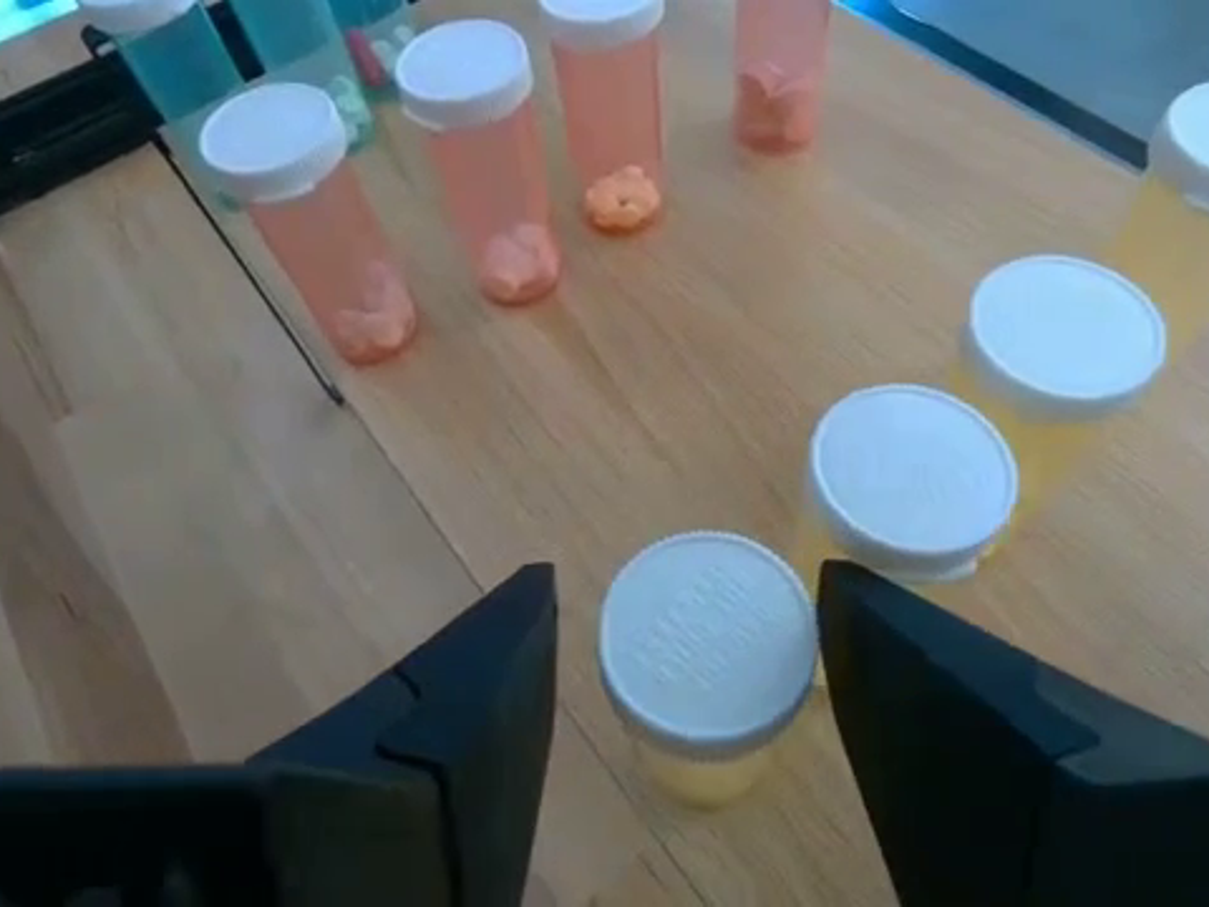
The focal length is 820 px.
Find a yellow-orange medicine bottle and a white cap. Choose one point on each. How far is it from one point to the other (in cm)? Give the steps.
Yellow-orange medicine bottle: pixel (913, 479), depth ≈ 10.4 cm
White cap: pixel (711, 643), depth ≈ 10.1 cm
Difference in the image plane ≈ 3.3 cm
Depth difference = 10.4 - 10.1 = 0.3 cm
Total distance = sqrt(difference in the image plane^2 + depth difference^2) = sqrt(3.3^2 + 0.3^2) = 3.3 cm
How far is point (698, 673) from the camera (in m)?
0.099
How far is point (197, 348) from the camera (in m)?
0.402
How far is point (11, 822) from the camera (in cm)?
3.5
